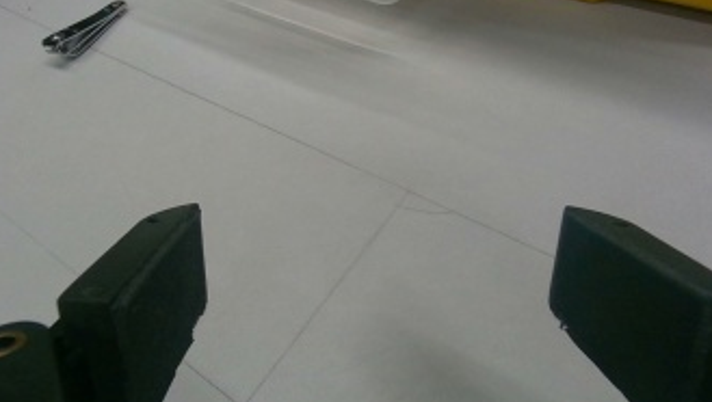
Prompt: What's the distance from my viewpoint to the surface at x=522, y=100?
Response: 8.1 in

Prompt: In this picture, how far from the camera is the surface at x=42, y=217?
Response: 7.2 in

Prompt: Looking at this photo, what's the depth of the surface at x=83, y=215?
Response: 7.2 in

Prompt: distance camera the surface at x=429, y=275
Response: 6.2 in

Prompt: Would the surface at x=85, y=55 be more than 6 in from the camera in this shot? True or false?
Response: true

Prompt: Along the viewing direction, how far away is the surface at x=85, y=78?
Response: 9.3 in

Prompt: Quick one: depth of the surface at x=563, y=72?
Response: 8.5 in

